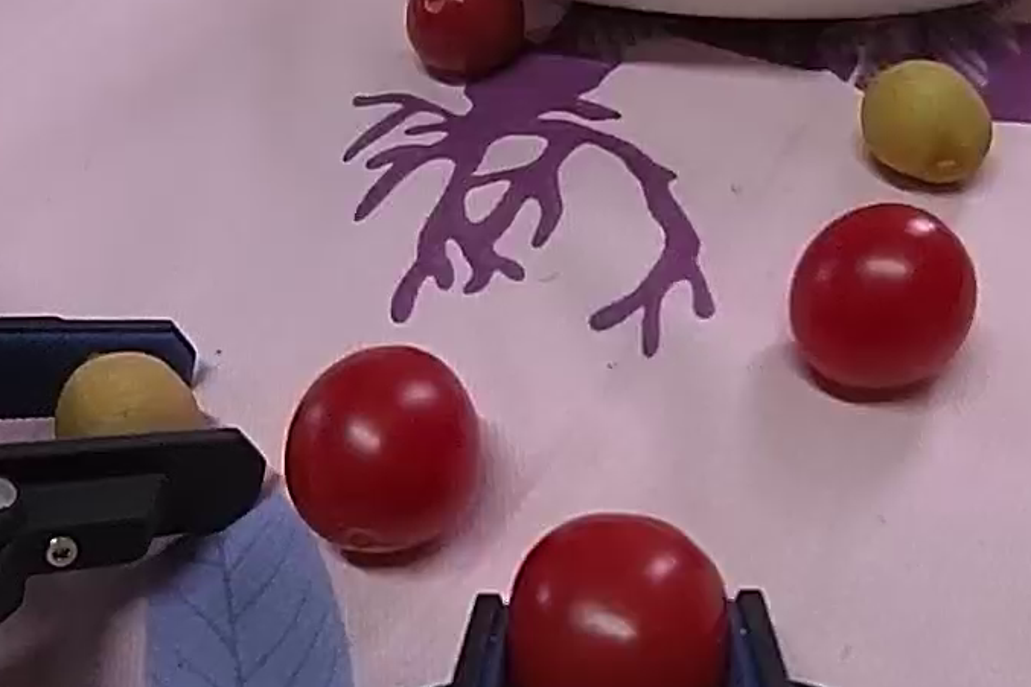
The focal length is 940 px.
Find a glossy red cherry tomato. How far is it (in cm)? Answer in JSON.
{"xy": [885, 281], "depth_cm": 14.2}
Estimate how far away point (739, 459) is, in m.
0.148
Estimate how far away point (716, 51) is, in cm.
22.2
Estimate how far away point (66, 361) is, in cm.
14.4
